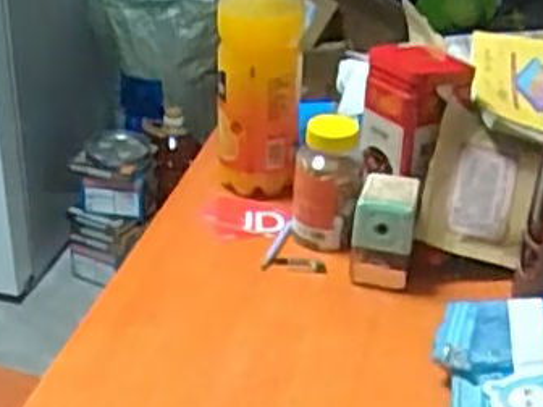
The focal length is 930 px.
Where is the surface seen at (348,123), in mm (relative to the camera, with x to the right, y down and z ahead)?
(74, -77, 895)

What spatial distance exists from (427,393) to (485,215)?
0.745ft

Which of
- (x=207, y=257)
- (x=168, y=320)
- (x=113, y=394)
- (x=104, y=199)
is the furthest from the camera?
(x=104, y=199)

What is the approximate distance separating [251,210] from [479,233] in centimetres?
23.8

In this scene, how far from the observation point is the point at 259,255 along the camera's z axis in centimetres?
90.9

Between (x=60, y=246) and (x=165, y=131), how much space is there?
0.352 meters

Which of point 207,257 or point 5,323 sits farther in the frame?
point 5,323

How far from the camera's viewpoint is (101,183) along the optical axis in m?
1.999

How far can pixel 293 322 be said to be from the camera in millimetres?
802

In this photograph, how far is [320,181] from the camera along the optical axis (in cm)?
88.3

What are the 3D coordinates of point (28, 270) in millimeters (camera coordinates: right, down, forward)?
(-535, 147, 2030)

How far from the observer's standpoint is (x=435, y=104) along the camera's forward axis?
0.862 metres

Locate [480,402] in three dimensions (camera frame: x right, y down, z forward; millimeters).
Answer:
(154, 147, 685)

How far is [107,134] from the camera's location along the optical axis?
2.072 metres

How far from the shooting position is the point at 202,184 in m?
1.023

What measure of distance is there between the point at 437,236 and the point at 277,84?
215 millimetres

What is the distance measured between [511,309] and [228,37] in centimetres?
40.6

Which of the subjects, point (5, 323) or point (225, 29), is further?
point (5, 323)

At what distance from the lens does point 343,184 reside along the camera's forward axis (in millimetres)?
874

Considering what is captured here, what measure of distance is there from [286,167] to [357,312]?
0.724ft

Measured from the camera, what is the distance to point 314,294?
0.848m

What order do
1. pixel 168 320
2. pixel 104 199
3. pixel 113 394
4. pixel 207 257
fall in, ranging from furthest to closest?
pixel 104 199 > pixel 207 257 > pixel 168 320 > pixel 113 394

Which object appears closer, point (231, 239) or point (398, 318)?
point (398, 318)
